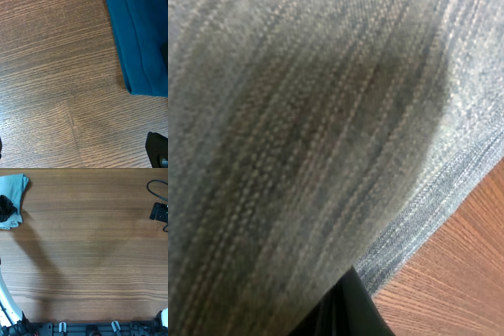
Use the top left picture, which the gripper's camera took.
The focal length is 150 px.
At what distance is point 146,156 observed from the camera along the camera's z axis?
0.166 metres

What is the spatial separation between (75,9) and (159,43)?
98 millimetres

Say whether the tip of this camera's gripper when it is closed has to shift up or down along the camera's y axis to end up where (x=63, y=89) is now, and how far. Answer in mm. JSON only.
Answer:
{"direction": "up", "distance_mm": 28}

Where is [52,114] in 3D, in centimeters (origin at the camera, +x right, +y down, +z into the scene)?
(-3.4, 3.3, 16.4)

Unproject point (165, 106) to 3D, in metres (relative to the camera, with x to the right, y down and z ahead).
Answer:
(0.089, 0.024, 0.168)

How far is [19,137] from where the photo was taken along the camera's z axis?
0.162 m

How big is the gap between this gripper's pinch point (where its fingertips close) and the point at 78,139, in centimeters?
7.4

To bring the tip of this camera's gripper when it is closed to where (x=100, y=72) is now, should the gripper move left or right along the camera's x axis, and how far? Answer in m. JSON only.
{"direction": "right", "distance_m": 0.023}

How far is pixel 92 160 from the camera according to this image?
0.164 metres

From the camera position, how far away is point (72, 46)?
16.6 centimetres

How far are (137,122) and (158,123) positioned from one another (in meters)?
0.023

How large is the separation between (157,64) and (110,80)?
49mm

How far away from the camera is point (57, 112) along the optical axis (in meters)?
0.164

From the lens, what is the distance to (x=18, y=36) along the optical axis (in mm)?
164

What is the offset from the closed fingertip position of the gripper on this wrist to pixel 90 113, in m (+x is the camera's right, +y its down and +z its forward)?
(0.011, -0.002, 0.071)

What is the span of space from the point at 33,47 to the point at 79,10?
65mm

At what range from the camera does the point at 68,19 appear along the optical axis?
166 millimetres

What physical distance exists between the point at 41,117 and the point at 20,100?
0.030m

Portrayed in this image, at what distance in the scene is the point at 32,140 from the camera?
0.163m

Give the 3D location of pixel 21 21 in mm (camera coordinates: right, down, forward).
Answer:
(-70, -70, 165)

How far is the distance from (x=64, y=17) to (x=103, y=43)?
0.053 metres

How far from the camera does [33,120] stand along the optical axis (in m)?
0.163
